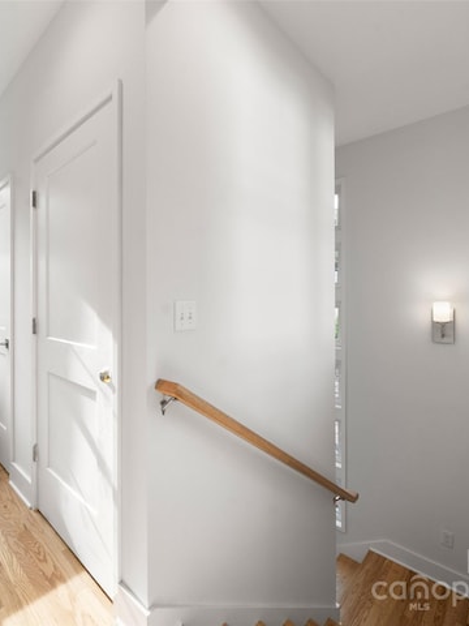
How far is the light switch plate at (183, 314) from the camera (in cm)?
148.6
